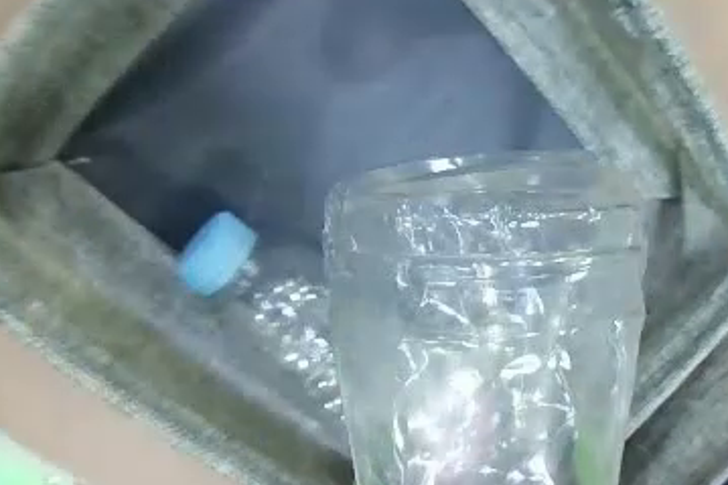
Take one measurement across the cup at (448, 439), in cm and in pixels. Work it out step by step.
True size: about 4.2 cm
Edge pixels: (349, 444), (622, 431)
Size in the image = sqrt((622 - 349)^2 + (444 - 431)^2) = 273 px
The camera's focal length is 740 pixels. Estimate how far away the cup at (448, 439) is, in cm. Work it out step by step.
Distance = focal length * true size / size in the image = 740 * 4.2 / 273 = 11.4 cm
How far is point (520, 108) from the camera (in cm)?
31.8
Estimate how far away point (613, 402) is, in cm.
10.7
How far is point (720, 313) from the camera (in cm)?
31.6
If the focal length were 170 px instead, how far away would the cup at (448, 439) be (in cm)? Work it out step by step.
Distance = focal length * true size / size in the image = 170 * 4.2 / 273 = 2.6 cm
